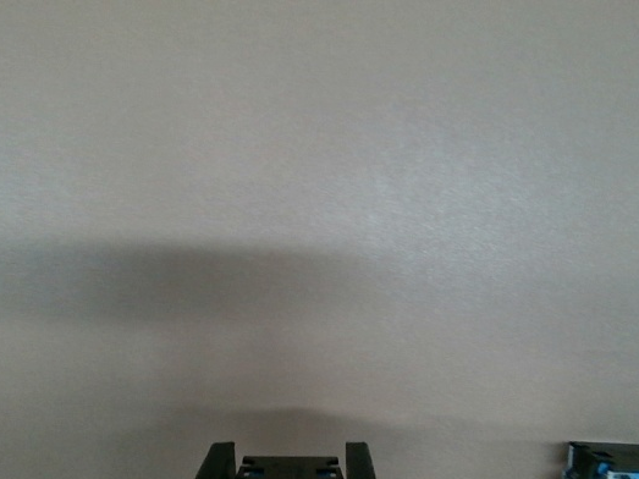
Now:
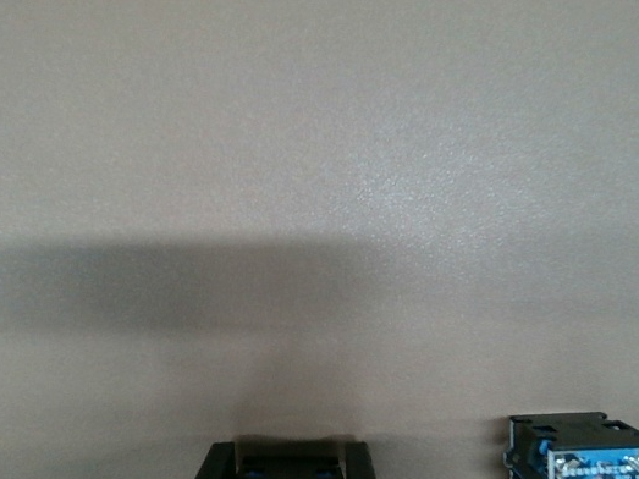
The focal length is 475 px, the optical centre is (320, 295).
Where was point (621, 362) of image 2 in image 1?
out of view
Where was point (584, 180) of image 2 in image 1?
out of view
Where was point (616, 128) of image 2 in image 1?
out of view
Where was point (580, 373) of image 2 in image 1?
[629, 411]
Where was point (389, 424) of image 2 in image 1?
[473, 440]
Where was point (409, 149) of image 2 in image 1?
[510, 225]
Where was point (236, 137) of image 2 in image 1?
[376, 204]
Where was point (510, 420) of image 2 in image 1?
[569, 445]
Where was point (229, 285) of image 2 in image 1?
[357, 320]
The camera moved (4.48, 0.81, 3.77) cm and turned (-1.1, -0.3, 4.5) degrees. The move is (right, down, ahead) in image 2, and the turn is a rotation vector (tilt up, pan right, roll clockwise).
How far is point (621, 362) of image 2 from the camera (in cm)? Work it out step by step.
Same point in image 1: out of view, so can't triangulate
Depth by eye: about 15.4 cm
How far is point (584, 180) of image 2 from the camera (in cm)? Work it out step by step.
Same point in image 1: out of view, so can't triangulate
Depth by eye: about 14.6 cm
